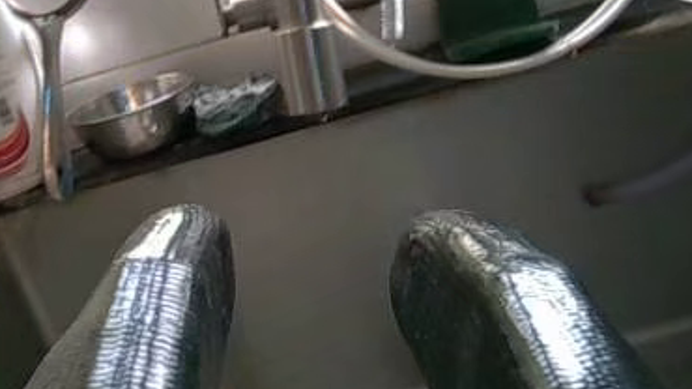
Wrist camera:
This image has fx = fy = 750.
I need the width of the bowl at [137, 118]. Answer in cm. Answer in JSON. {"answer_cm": 7}
